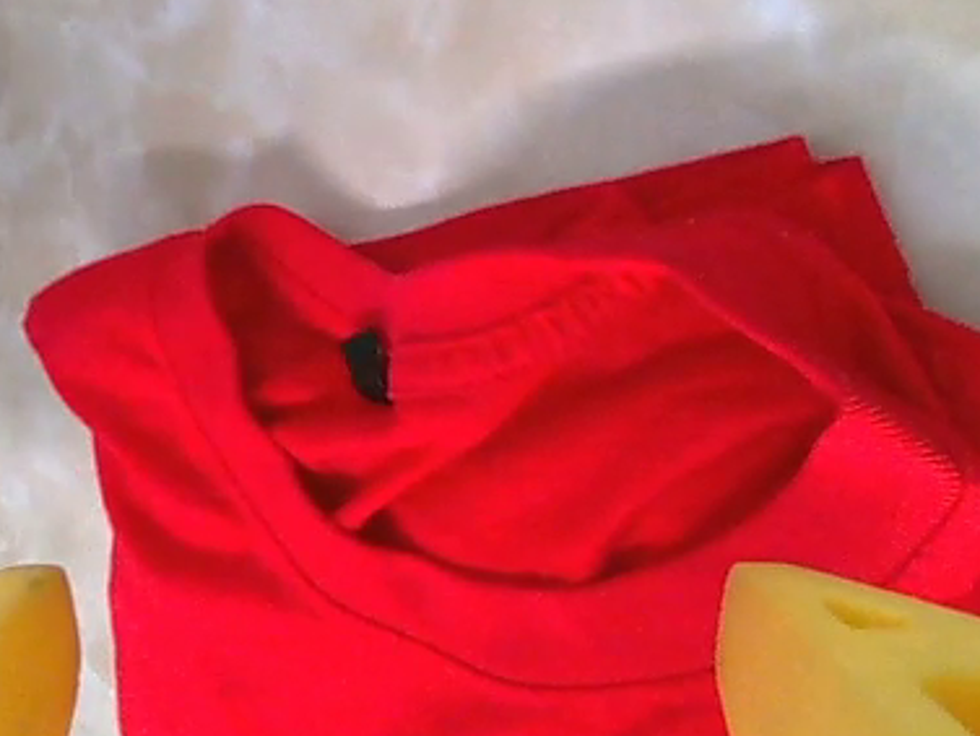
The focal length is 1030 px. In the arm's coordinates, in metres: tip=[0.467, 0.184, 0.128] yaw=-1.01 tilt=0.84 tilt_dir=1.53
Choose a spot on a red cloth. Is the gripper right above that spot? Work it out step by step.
Red cloth: at (419, 615)
Where the gripper would land: (822, 431)
Gap right in the image ~ -0.082 m
Gap up in the image ~ -0.049 m
Image right, in the arm's axes = (cos(yaw), sin(yaw)) = (cos(-1.01), sin(-1.01)) = (0.532, -0.847)
Image up, in the arm's axes = (-sin(yaw), cos(yaw)) = (0.847, 0.532)
Move = gap right * image right + gap up * image up = -0.082 * (0.532, -0.847) + (-0.049) * (0.847, 0.532) = (-0.085, 0.043) m
Target = tip + move = (0.467, 0.184) + (-0.085, 0.043) = (0.382, 0.227) m
Distance to move = sqrt((-0.085)**2 + 0.043**2) = 0.095 m
Lined up (within 0.02 m)? 0.095 >= 0.02, so no
